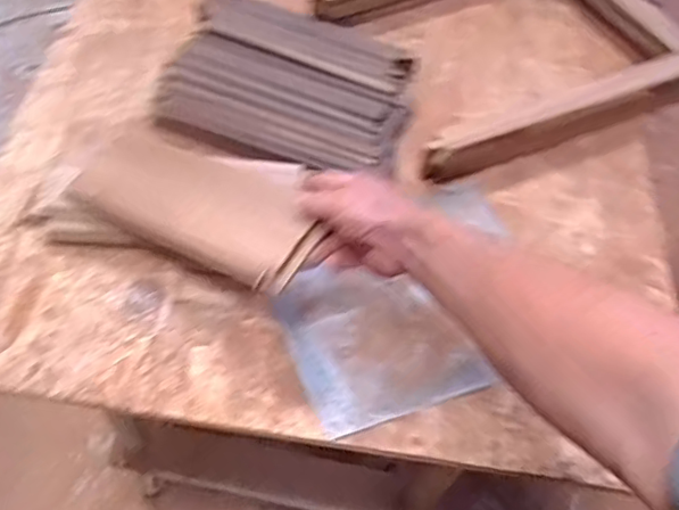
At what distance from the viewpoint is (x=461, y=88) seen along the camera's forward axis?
0.88 metres

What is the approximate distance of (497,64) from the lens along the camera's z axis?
912 mm

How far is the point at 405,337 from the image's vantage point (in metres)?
0.68

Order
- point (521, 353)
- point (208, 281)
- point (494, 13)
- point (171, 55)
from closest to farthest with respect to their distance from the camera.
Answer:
1. point (521, 353)
2. point (208, 281)
3. point (171, 55)
4. point (494, 13)

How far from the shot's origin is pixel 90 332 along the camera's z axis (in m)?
0.64

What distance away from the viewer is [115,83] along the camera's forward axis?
32.92 inches

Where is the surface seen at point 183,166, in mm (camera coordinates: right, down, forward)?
(-163, -92, 668)

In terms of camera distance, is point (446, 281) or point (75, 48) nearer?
point (446, 281)

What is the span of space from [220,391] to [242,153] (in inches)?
11.87

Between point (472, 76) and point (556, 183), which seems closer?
point (556, 183)

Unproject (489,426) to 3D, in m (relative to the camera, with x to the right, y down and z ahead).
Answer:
(0.137, 0.160, 0.627)

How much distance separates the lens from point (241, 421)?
60.4 cm

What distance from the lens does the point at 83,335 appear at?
25.11 inches

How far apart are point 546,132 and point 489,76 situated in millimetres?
122

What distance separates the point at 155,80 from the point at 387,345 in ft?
1.51

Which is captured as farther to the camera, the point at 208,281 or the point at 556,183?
the point at 556,183

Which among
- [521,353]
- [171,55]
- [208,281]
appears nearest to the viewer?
[521,353]

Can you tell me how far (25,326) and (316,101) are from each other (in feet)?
1.40

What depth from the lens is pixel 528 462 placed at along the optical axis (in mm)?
609

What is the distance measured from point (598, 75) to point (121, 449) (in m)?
0.92

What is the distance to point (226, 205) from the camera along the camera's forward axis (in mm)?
625

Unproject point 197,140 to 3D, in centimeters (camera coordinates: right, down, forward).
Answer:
(-17.4, -14.0, 78.4)

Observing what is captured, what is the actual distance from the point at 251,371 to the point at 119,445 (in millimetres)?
584
